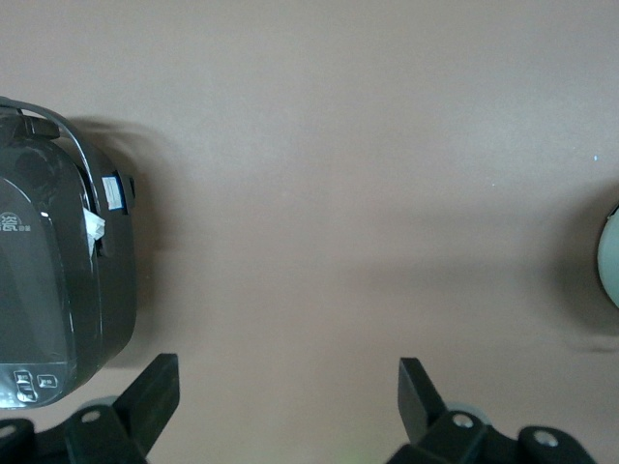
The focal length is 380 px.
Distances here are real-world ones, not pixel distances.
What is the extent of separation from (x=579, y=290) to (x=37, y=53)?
0.923m

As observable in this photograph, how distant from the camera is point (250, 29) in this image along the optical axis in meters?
0.548

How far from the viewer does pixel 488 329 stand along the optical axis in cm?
61.6

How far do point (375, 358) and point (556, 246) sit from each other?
1.117 ft

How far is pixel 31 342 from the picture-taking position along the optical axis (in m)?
0.443

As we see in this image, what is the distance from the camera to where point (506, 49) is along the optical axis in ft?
1.774

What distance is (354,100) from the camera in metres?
0.561

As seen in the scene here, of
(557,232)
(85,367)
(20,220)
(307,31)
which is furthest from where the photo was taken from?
(557,232)

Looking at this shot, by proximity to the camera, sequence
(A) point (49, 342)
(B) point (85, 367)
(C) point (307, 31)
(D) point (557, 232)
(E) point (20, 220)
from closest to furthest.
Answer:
1. (E) point (20, 220)
2. (A) point (49, 342)
3. (B) point (85, 367)
4. (C) point (307, 31)
5. (D) point (557, 232)

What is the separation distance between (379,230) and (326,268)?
10.4 centimetres

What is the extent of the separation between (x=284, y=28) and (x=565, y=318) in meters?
0.634

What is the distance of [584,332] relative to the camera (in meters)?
0.610

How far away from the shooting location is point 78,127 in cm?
58.1

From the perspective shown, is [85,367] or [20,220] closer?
[20,220]

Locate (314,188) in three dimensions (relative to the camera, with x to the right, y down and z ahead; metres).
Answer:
(0.004, -0.075, 0.586)

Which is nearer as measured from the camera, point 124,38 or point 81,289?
point 81,289

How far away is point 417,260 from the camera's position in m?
0.599

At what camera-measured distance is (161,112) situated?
57.4cm

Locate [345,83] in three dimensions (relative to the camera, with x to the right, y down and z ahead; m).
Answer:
(0.050, -0.228, 0.557)

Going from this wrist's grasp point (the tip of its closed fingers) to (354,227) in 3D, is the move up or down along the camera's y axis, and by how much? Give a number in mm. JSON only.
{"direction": "up", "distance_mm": 76}

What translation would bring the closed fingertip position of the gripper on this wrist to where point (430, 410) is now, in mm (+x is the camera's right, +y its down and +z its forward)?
(47, -8, -49)

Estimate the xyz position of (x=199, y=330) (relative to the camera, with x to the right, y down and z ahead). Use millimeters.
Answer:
(-192, 160, 636)

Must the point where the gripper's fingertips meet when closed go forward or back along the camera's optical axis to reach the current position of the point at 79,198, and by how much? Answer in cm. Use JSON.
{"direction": "forward", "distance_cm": 28.7}

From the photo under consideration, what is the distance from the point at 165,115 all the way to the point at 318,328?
1.368 ft

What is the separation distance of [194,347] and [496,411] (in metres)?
0.532

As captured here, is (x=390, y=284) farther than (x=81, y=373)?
Yes

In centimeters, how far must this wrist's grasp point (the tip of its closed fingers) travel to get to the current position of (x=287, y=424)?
56.8
